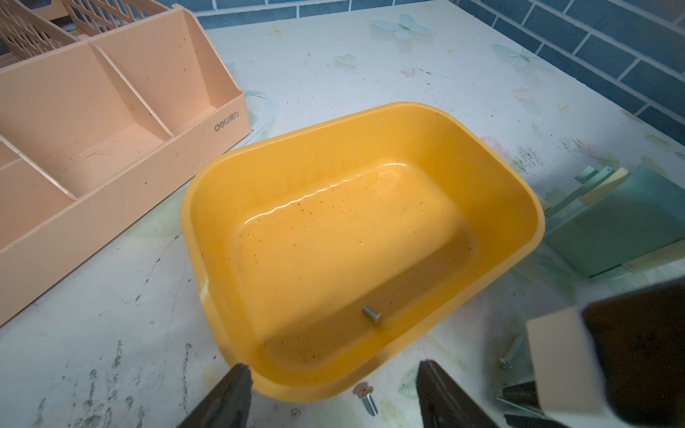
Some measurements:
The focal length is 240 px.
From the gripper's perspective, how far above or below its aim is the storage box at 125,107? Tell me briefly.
Estimate: 3.2 in up.

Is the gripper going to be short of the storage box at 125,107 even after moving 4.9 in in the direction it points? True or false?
True.

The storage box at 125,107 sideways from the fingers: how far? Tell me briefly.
Roughly 7.3 in left for the storage box at 125,107.

